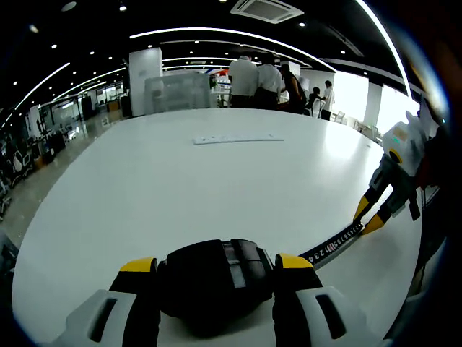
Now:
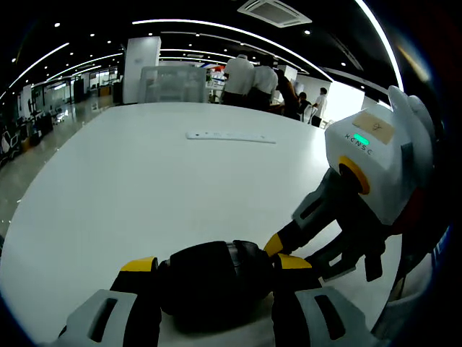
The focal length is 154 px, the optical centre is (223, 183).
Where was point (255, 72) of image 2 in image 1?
[258, 72]
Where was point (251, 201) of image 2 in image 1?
[260, 200]
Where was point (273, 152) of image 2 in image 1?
[282, 149]
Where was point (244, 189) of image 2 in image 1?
[252, 189]
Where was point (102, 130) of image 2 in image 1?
[111, 143]
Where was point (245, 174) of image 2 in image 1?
[253, 174]
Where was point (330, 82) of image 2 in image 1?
[334, 72]
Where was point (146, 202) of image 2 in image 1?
[155, 208]
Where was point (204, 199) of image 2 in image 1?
[212, 202]
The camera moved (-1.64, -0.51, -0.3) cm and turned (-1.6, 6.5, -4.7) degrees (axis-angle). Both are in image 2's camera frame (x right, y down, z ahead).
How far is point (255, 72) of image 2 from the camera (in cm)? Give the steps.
Match in image 1: (258, 72)
Lens distortion: too large to triangulate
Depth by eye ≈ 207.4 cm
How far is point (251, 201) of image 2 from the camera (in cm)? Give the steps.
Match in image 1: (260, 200)
Lens distortion: small
Corrected for the turn = (260, 200) rotated by (1.6, -6.5, 4.7) degrees = (241, 198)
Shift in x = 241 - 251 = -10 px
Pixels from centre = 241 - 223 = 18 px
Depth = (focal length * move right - pixels from centre * move ahead) / shift = (154 * (-1.64) - 18 * (-0.3)) / (-10) = (-252.56 - (-5.4)) / (-10) = -247.16 / (-10) = 24.7 cm
